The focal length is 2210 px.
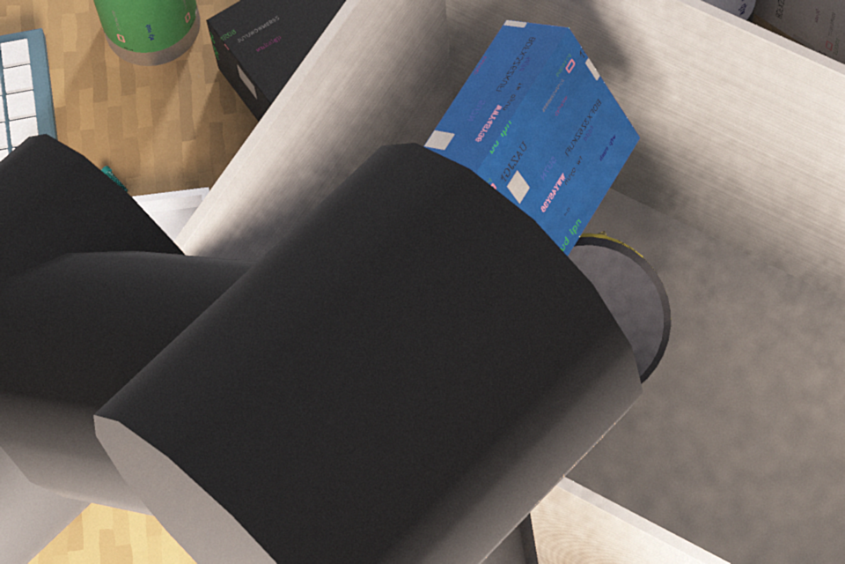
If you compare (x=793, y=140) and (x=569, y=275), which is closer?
(x=569, y=275)

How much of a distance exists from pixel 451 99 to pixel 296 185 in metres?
0.194

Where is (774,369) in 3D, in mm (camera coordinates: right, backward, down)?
(197, -1237, 49)

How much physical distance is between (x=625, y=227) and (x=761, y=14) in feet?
0.555

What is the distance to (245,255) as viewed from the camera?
1.123 metres

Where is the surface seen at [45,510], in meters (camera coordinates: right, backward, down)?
(-0.109, -0.638, 0.066)

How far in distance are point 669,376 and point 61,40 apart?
436 millimetres

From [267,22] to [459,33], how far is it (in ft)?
0.419

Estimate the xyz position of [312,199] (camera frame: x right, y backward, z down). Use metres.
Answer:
(-0.059, -1.174, -0.044)

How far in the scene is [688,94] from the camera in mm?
1162

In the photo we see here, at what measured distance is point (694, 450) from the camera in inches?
47.93

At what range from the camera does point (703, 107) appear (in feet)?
3.819

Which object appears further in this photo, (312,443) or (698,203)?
(698,203)

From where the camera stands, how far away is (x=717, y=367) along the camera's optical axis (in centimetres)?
124.0

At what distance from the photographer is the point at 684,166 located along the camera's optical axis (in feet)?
4.025

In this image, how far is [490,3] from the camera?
3.921 feet

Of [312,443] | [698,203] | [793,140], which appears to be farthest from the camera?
[698,203]

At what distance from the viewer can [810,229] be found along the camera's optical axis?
1.209m

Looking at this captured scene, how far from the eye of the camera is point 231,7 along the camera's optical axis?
1.308 m

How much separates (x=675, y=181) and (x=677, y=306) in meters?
0.071

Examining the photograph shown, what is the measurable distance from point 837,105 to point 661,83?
4.32 inches

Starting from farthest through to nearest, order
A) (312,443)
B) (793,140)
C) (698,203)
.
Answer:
1. (698,203)
2. (793,140)
3. (312,443)

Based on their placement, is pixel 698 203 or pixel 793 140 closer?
pixel 793 140
